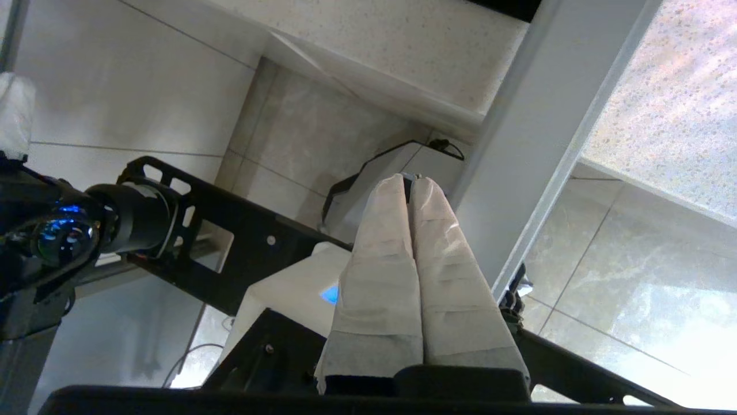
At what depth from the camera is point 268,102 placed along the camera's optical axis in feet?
4.055

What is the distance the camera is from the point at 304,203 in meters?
1.250

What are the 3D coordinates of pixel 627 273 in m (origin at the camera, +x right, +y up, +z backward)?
(0.729, -0.185, -1.024)

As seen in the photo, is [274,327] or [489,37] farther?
[489,37]

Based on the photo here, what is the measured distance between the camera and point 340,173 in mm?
1197

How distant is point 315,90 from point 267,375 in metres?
1.089

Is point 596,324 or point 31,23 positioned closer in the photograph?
point 31,23

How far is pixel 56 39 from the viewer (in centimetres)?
70.2

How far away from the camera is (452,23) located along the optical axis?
373 millimetres

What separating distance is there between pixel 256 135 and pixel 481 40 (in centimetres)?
103.1

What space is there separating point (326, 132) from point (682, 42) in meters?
0.963

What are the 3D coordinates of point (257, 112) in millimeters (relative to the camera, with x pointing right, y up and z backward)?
(-383, 325, -1252)

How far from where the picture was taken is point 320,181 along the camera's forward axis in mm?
1221

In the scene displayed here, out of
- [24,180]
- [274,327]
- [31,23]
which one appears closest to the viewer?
[274,327]

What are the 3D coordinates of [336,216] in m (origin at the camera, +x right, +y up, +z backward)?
(-0.090, -0.023, -1.009)

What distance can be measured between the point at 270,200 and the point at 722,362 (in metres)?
1.420

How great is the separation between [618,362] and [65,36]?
159.1cm

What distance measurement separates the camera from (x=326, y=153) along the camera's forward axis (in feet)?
3.944

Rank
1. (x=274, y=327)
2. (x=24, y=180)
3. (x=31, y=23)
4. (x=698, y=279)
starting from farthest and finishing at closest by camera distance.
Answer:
(x=698, y=279) > (x=31, y=23) > (x=24, y=180) > (x=274, y=327)

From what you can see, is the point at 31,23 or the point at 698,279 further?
the point at 698,279

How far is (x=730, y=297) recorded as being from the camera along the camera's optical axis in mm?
962

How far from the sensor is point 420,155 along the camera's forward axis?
2.966 feet

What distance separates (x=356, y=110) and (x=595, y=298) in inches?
35.74
